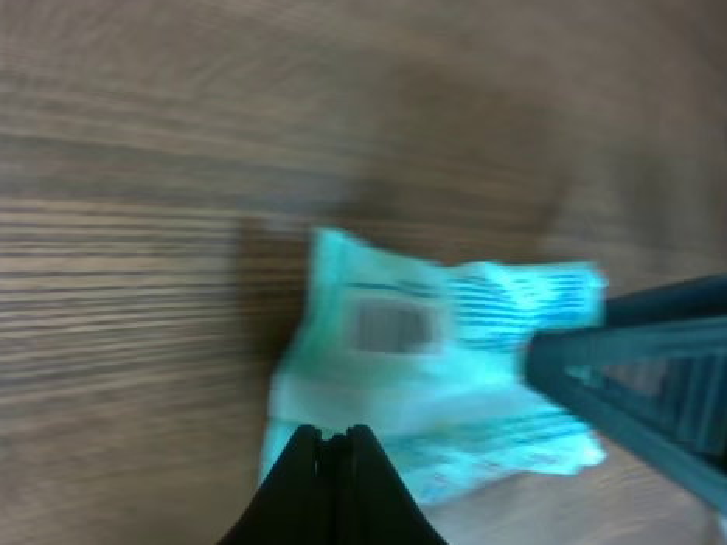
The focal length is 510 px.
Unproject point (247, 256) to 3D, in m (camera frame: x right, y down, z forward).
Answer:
(-0.030, -0.004, 0.130)

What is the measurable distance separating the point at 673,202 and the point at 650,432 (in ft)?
0.627

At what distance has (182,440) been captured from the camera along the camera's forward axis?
0.394 ft

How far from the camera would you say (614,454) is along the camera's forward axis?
248mm

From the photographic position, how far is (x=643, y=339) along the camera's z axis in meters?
0.137

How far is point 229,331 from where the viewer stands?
0.127 metres

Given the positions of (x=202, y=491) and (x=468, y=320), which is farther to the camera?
(x=468, y=320)

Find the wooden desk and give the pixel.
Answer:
[42,225]

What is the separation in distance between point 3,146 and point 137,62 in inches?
1.36

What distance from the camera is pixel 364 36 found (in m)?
0.153

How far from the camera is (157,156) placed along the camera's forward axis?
0.116 m

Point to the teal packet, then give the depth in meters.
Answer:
[437,342], 0.154 meters

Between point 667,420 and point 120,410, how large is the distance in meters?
0.140

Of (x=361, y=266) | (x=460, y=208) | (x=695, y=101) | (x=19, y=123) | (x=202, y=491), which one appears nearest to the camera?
(x=19, y=123)

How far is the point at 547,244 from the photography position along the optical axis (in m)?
0.212

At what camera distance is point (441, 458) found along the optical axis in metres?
0.151

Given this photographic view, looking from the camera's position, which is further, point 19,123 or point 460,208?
point 460,208

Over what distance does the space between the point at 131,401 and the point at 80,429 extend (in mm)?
12

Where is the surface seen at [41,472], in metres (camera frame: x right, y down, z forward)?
(-0.068, 0.042, 0.102)
